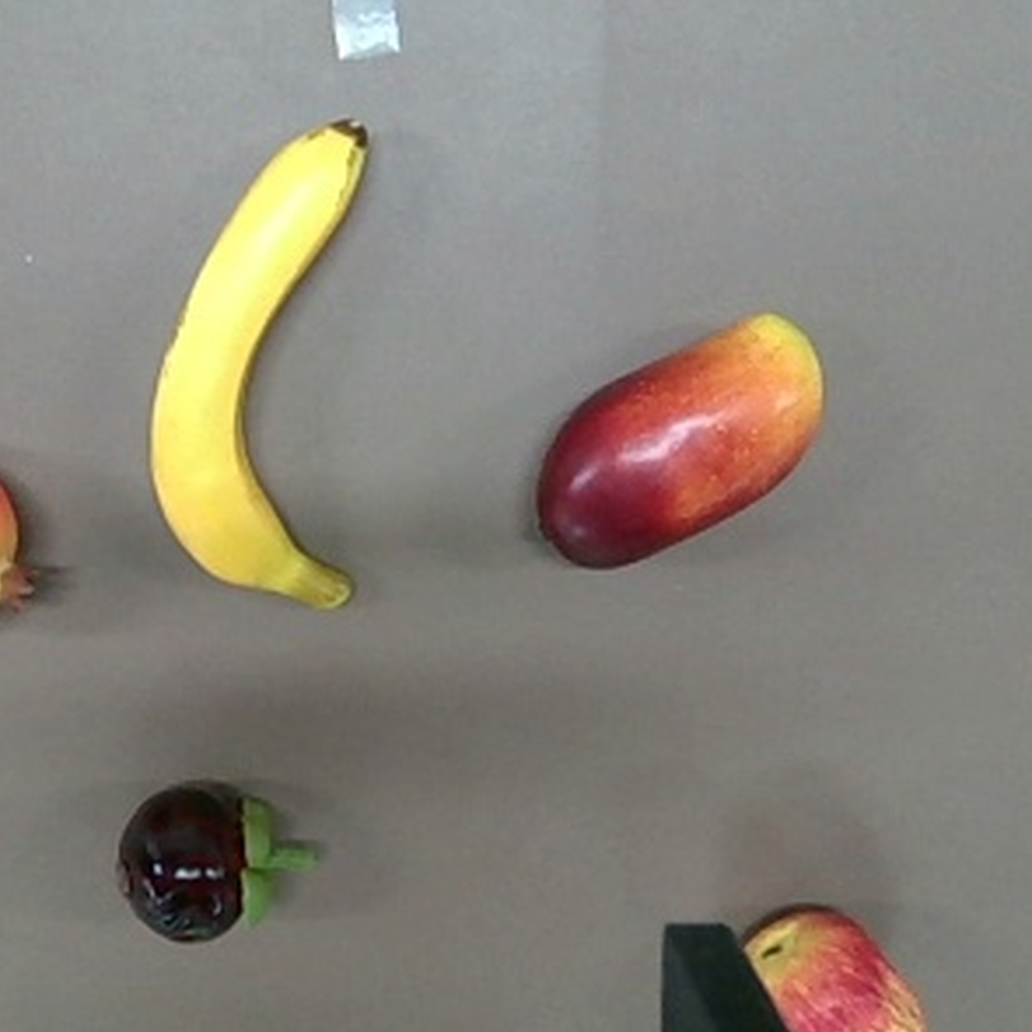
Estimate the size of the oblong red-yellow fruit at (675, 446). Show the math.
True span ≈ 11.6 cm
Edges: (539, 515), (820, 375)
Apparent span = √((820 − 539)² + (515 − 375)²) = 314 px
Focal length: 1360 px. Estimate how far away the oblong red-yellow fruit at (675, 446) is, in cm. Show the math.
Depth = focal length × true span / apparent span = 1360 × 11.6 / 314 = 50.2 cm
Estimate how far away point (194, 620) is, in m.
0.56
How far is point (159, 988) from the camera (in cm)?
59.1
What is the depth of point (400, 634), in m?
0.56
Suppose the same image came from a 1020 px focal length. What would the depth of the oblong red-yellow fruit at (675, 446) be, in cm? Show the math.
Depth = focal length × true span / apparent span = 1020 × 11.6 / 314 = 37.7 cm
